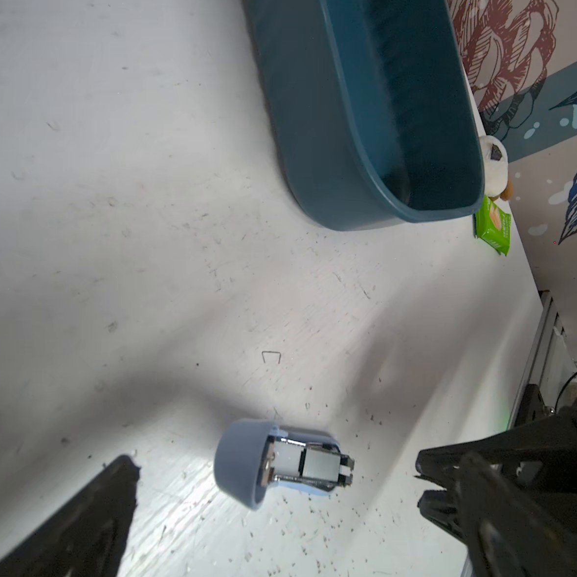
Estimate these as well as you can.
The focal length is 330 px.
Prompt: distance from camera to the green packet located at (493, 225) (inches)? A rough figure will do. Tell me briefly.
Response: 15 in or so.

